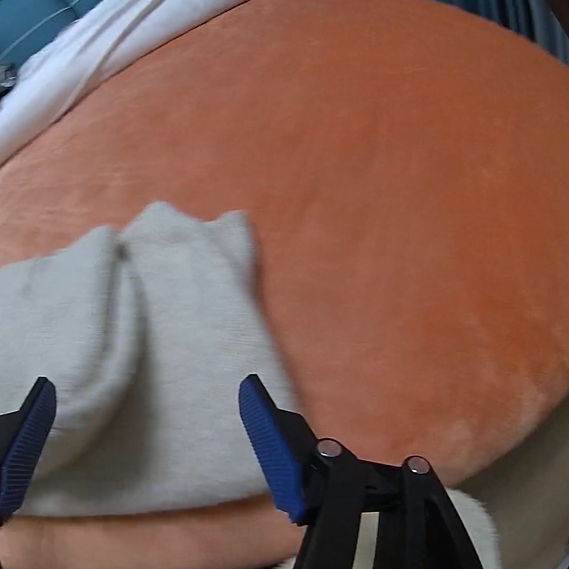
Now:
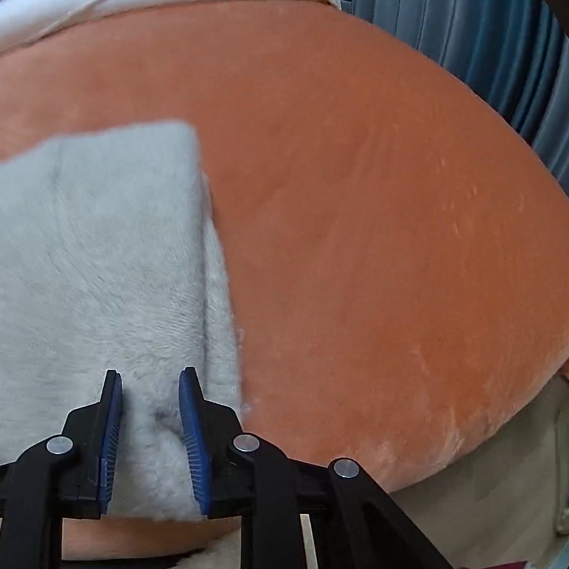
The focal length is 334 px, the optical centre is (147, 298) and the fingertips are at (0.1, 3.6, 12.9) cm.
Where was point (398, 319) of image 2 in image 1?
[449, 293]
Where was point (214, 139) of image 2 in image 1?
[245, 171]
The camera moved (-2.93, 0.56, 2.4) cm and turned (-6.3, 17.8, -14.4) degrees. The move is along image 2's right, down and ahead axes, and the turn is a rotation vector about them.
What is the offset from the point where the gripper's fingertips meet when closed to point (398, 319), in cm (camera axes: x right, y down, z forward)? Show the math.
Same point in image 1: (449, 293)
Lens distortion: too large to triangulate
Depth ≈ 17.3 cm
Right of the camera ≈ 16.4 cm
Down from the camera ≈ 1.3 cm
Offset = (right, down, depth) - fingertips = (16.4, 1.3, 17.3) - (0.1, 3.6, 12.9) = (16.3, -2.3, 4.4) cm
Is that point where the fingertips would close? no
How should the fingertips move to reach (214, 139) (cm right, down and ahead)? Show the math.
Same point in image 1: (245, 171)
Lens distortion: too large to triangulate
Depth ≈ 28.3 cm
Right of the camera ≈ 6.3 cm
Down from the camera ≈ -14.9 cm
Offset = (right, down, depth) - fingertips = (6.3, -14.9, 28.3) - (0.1, 3.6, 12.9) = (6.2, -18.5, 15.4) cm
Is that point where the fingertips would close? no
